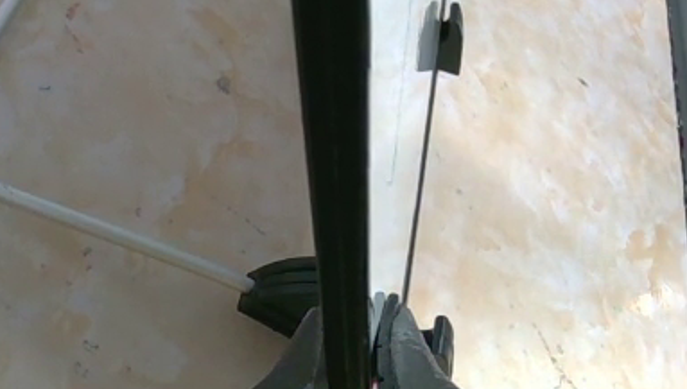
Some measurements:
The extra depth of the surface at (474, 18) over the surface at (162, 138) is 155 mm.
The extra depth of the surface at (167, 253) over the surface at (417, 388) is 128 mm.
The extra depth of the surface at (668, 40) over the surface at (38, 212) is 337 mm.
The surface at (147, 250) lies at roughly 232 mm from the camera.
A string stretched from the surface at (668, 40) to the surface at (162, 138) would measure 429 mm.
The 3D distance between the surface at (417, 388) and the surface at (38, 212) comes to 150 mm.
